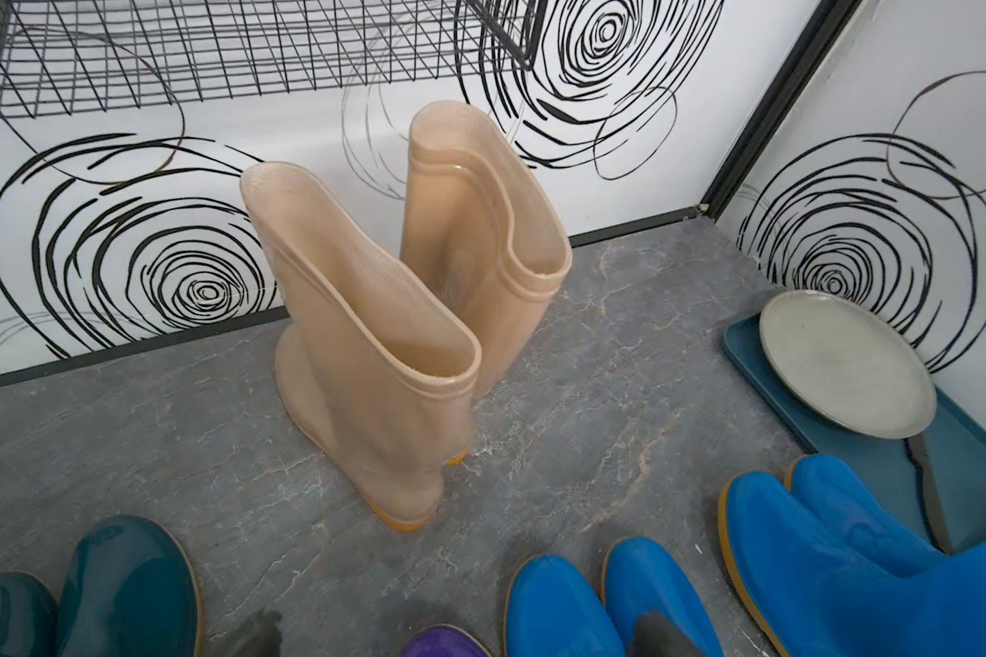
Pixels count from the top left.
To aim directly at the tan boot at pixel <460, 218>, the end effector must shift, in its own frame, up.
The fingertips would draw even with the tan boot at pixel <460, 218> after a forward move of 24.4 centimeters.
